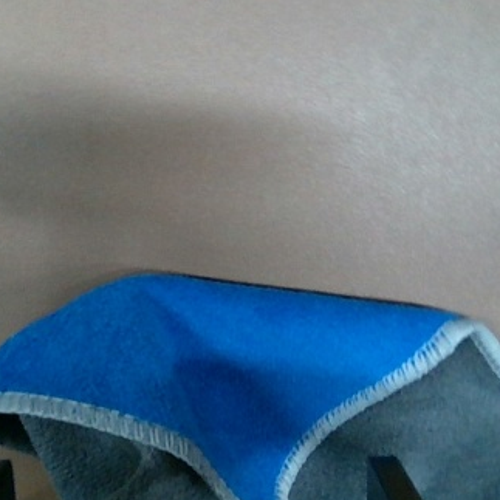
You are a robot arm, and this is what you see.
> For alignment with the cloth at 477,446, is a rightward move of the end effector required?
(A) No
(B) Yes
B
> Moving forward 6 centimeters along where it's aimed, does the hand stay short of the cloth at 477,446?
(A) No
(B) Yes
A
